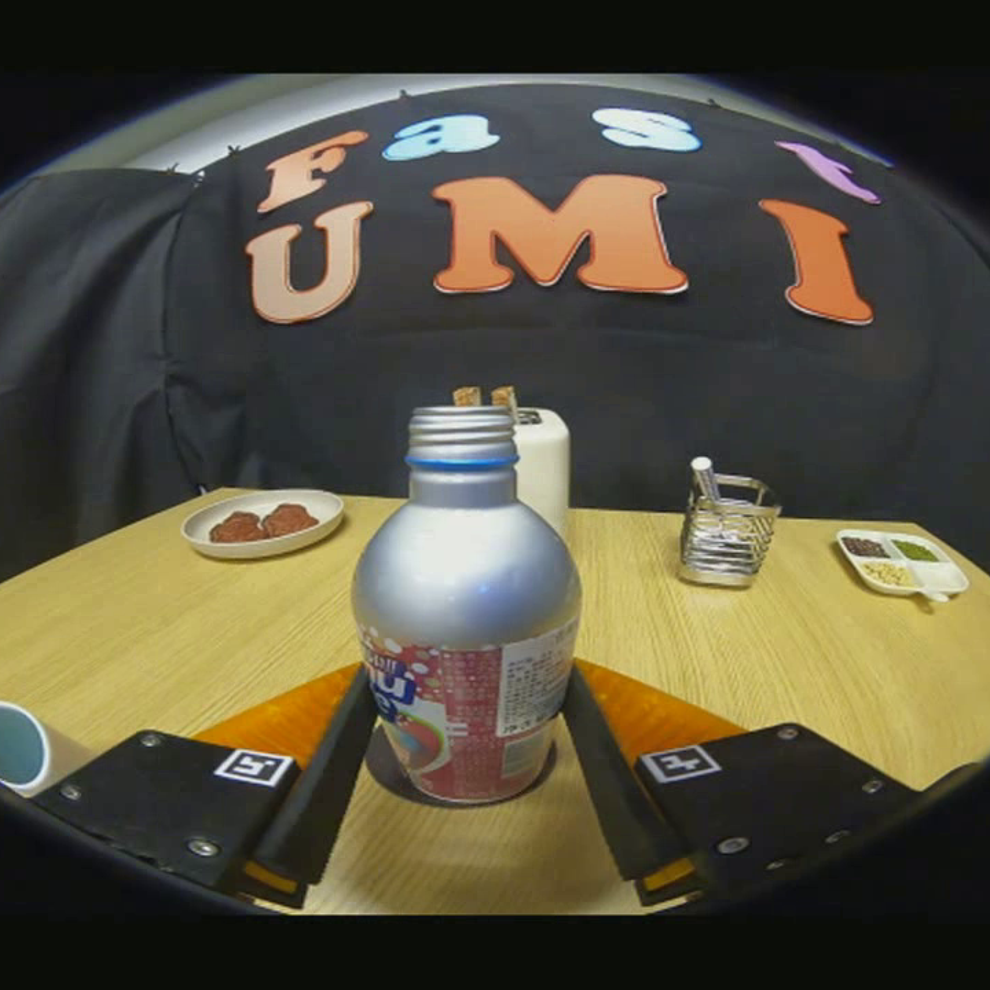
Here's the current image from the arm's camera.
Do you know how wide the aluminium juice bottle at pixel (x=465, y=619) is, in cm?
6.1 cm.
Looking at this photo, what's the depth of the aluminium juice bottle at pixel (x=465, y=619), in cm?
10.2 cm.
